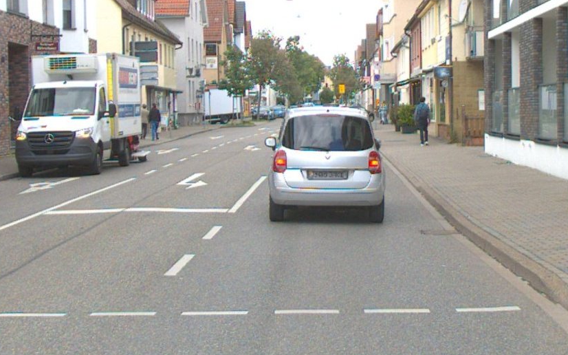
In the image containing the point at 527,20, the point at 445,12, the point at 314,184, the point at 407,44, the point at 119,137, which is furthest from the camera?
the point at 407,44

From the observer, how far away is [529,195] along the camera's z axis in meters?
17.9

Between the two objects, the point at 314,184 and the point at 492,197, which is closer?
the point at 314,184

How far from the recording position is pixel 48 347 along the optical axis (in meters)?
7.31

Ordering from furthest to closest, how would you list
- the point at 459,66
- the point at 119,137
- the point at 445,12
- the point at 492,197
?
the point at 445,12, the point at 459,66, the point at 119,137, the point at 492,197

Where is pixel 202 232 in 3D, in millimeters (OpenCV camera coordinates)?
(-1030, 657, 14241)

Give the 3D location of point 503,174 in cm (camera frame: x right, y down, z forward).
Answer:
(465, -6, 2347)

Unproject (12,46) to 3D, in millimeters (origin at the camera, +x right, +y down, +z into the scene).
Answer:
(-9131, -4207, 37656)

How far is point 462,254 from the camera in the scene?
11963 mm

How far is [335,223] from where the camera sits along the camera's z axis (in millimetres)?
15403

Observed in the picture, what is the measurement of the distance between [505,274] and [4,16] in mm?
27247

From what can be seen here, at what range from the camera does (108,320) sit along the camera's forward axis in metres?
8.25

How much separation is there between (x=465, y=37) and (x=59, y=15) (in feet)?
50.5

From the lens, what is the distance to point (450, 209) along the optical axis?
55.1ft

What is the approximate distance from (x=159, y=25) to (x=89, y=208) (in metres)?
55.2

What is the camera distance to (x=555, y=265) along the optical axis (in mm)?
9855

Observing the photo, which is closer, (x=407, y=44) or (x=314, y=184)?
(x=314, y=184)

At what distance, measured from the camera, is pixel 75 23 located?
4299 centimetres

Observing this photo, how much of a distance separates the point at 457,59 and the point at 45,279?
3282 cm

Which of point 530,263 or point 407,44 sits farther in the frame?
point 407,44

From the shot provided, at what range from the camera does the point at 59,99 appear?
29.2m

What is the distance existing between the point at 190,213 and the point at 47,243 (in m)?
3.72

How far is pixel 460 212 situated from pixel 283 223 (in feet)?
8.57
